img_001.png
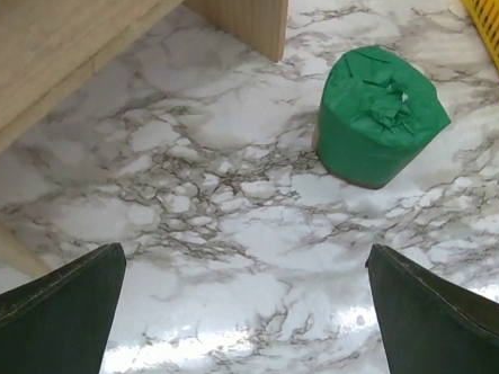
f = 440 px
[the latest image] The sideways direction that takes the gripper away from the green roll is left.
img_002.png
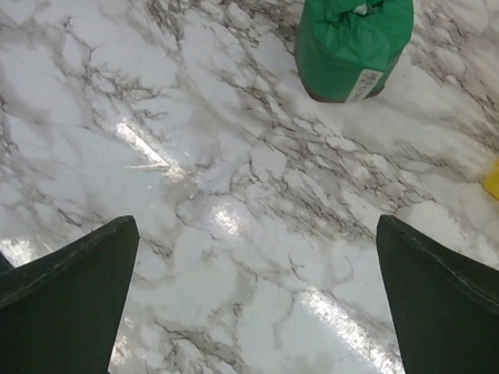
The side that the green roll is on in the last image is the right.
